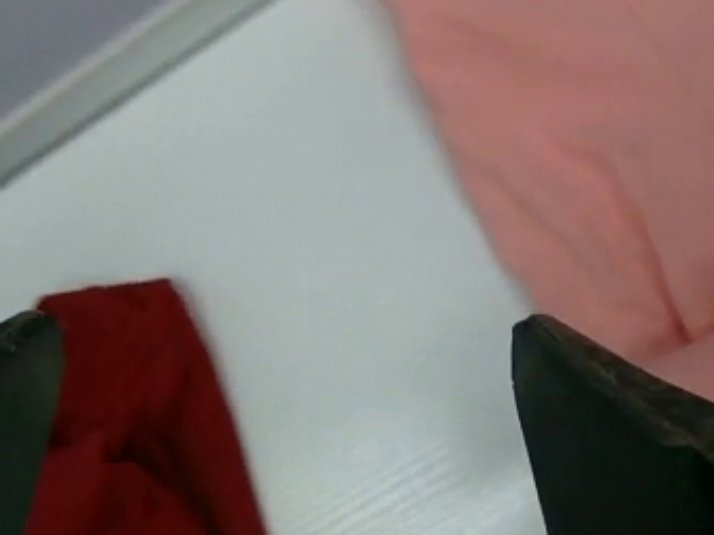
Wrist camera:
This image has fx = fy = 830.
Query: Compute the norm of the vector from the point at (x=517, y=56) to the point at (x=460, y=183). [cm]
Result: About 6.2 cm
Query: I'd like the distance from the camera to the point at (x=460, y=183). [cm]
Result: About 37.9 cm
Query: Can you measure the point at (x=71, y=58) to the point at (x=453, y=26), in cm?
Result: About 21.7 cm
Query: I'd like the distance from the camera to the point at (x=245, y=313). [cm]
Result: About 39.9 cm
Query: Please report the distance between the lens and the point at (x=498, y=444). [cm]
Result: About 35.6 cm
